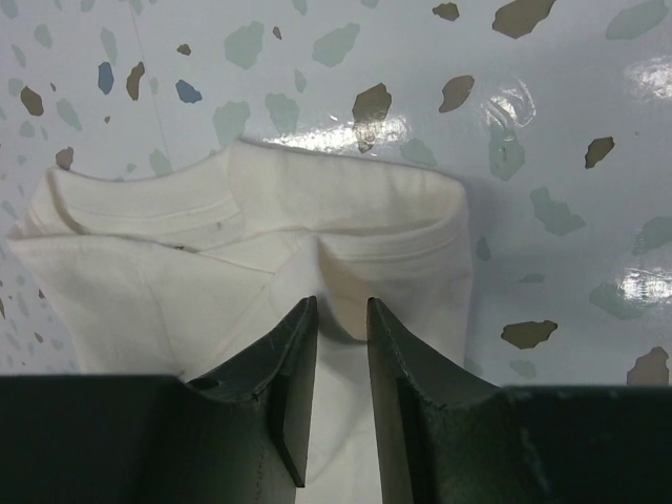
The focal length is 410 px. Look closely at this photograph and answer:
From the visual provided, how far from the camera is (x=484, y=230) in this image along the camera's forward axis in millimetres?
149

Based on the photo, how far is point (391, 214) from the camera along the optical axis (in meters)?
0.157

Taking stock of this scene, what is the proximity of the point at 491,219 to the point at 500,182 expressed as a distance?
0.044 ft

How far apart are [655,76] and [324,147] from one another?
0.109 m

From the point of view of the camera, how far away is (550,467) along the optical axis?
0.030 meters

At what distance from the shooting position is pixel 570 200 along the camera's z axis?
0.134 metres

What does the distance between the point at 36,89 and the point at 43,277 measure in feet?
0.380

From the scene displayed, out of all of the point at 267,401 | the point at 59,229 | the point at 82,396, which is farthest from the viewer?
the point at 59,229

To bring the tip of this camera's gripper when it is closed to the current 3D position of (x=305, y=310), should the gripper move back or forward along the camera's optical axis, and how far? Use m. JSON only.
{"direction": "back", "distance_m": 0.022}

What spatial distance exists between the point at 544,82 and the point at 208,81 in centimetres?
13.6

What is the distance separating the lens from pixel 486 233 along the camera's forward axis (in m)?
0.149

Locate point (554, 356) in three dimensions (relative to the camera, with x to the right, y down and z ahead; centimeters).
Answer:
(7.8, 3.6, 15.1)

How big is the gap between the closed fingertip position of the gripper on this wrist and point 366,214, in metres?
0.038

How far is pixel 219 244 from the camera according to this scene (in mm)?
203

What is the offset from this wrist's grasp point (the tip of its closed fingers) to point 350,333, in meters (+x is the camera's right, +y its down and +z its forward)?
(0.004, 0.014, 0.027)

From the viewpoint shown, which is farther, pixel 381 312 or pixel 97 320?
pixel 97 320

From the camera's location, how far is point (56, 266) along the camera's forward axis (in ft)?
0.846

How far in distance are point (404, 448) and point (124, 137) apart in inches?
8.60

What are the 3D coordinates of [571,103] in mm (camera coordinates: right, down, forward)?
(70, -48, 126)

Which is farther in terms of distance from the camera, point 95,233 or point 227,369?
point 95,233

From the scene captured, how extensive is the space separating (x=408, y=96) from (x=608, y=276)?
91mm

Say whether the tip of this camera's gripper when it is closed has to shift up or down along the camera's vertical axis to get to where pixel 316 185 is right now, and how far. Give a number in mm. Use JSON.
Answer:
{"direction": "up", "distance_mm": 47}

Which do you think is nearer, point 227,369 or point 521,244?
point 227,369

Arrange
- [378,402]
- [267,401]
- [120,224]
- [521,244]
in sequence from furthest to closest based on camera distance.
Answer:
[120,224] → [521,244] → [378,402] → [267,401]

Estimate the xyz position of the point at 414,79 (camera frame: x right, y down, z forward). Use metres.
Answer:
(0.024, -0.063, 0.144)

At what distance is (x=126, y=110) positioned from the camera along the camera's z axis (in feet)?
0.688

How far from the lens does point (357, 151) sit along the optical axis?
0.161 meters
